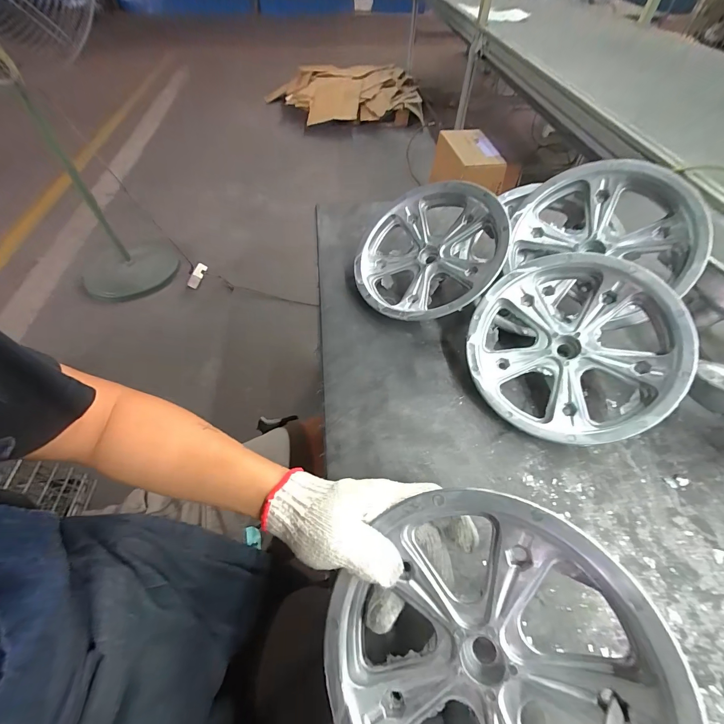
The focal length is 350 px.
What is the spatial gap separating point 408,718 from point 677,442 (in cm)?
39.3

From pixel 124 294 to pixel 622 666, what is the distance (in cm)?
194.1

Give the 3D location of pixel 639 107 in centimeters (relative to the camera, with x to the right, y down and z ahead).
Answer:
(96.6, -88.7, 120.9)

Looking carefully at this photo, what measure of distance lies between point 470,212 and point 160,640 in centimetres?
60.8

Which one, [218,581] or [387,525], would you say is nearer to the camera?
[387,525]

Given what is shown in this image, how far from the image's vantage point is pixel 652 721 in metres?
0.19

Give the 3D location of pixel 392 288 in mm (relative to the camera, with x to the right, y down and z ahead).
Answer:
(46, -112, 530)

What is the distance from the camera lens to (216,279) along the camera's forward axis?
160.3 centimetres

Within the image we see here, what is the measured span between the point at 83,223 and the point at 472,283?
6.573ft

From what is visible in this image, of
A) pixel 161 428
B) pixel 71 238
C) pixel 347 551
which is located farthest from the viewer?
pixel 71 238

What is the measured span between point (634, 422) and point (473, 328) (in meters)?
0.19

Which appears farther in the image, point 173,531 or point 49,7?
point 49,7

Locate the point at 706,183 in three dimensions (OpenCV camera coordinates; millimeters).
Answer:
(698, -361, 704)

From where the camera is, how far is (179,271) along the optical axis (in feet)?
5.30

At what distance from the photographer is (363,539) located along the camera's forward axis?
25.2 cm

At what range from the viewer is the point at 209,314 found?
1.64 metres

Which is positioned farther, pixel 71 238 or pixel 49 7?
pixel 71 238

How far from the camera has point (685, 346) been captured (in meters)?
0.35

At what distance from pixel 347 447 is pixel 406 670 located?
0.627ft

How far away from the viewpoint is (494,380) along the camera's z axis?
16.38 inches

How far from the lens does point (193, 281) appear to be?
1604 millimetres

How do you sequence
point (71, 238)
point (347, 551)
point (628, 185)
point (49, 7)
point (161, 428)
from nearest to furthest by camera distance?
point (347, 551) < point (161, 428) < point (628, 185) < point (49, 7) < point (71, 238)

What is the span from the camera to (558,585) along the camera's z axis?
1.019 feet
